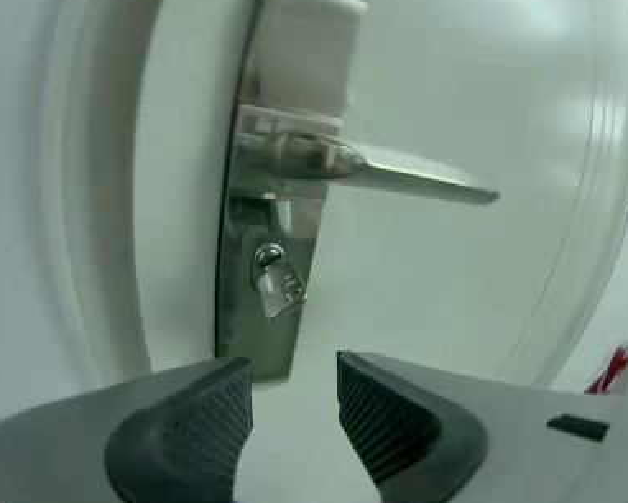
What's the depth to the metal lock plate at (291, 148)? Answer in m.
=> 0.139
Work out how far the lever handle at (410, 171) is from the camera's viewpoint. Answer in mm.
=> 176
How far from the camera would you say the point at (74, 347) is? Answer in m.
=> 0.203
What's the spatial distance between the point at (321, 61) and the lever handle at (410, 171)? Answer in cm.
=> 10.0
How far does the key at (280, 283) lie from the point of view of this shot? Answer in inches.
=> 6.2
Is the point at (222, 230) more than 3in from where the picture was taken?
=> Yes.
